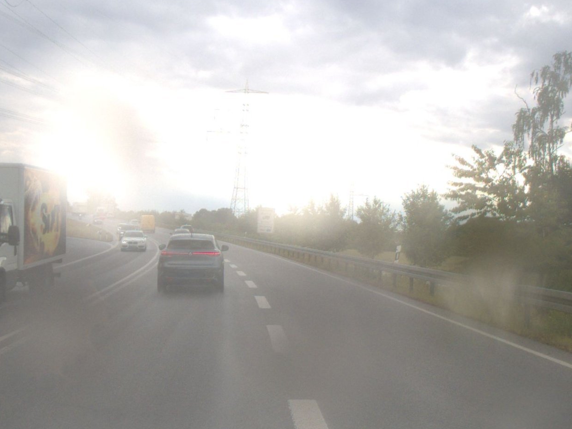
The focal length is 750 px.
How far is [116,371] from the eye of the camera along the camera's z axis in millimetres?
8204

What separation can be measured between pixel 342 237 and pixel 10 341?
48.5 meters

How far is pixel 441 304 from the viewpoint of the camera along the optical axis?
1708 cm

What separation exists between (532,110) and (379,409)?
177ft

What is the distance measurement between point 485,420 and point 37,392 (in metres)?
4.23

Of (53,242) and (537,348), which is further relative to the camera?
(53,242)

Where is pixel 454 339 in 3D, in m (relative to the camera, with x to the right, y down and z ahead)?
(2.51, 1.79, 11.25)

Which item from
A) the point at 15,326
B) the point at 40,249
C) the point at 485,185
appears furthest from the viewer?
the point at 485,185

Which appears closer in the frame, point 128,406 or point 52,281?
point 128,406

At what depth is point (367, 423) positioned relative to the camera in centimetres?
616

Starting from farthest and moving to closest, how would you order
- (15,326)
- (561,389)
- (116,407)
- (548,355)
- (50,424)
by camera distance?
(15,326) > (548,355) > (561,389) > (116,407) > (50,424)

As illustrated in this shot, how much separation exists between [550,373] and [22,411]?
19.0ft

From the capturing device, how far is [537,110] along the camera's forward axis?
5737 cm

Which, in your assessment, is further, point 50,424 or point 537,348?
point 537,348

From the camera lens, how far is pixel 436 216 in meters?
39.8

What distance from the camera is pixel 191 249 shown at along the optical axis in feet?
60.5

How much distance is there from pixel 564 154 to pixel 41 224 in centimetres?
4733

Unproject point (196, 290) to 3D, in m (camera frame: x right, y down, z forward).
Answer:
(-2.22, 1.79, 18.33)

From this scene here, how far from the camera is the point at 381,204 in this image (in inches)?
1946

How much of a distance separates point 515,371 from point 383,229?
4083 cm

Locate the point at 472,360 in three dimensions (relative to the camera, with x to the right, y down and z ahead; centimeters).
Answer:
(237, 177, 959)

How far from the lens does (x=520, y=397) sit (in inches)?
284

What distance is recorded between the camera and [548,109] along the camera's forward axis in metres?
55.9
